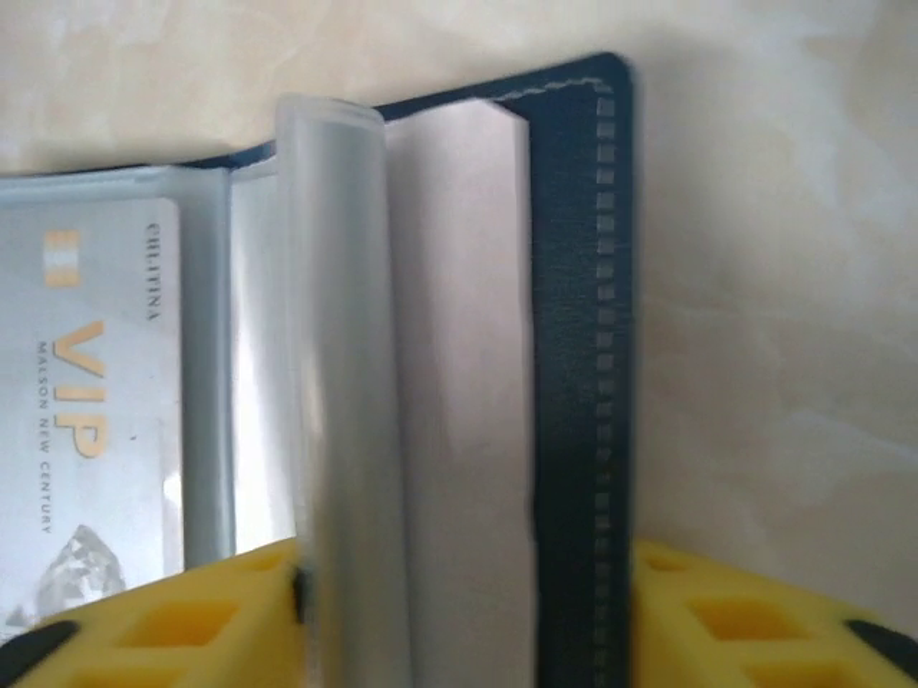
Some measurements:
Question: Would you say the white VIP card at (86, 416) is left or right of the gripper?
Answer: Left!

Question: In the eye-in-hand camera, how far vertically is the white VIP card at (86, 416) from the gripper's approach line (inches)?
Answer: The white VIP card at (86, 416) is 0.4 in up.

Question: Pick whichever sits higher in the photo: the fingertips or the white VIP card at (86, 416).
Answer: In the photo, the white VIP card at (86, 416) appears higher than the fingertips.

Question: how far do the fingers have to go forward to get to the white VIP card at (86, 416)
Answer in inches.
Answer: Estimated 1.1 in.

